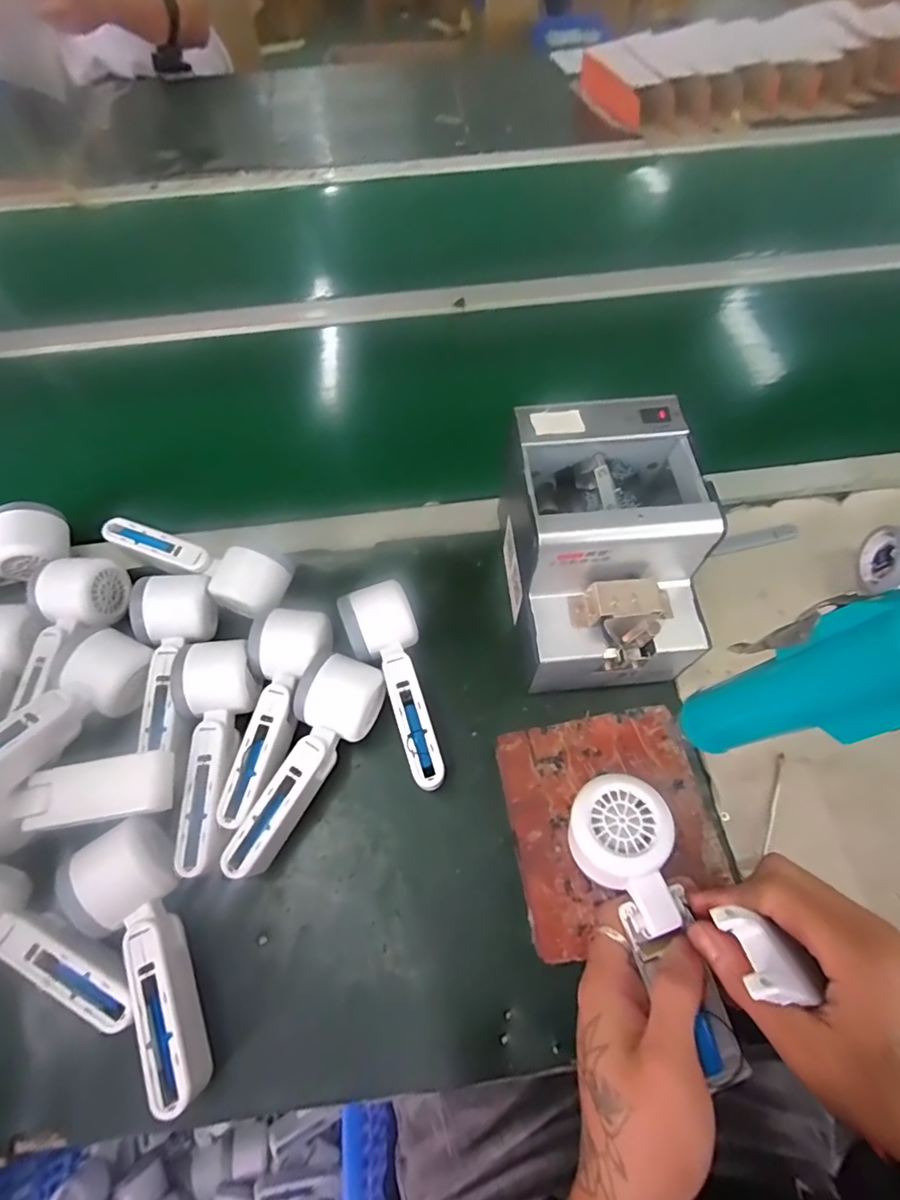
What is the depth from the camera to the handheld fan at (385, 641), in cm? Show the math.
Edges: (367, 586), (438, 788)
Actual span across the view ~ 17.0 cm
Span in the image = sqrt((438 - 367)**2 + (788 - 586)**2) = 214 px
Focal length ~ 540 px
Distance from the camera = focal length * actual span / span in the image = 540 * 17.0 / 214 = 42.9 cm
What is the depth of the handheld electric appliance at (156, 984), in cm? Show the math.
Edges: (94, 839), (204, 1089)
Actual span across the view ~ 17.5 cm
Span in the image = sqrt((204 - 94)**2 + (1089 - 839)**2) = 273 px
Distance from the camera = focal length * actual span / span in the image = 540 * 17.5 / 273 = 34.6 cm
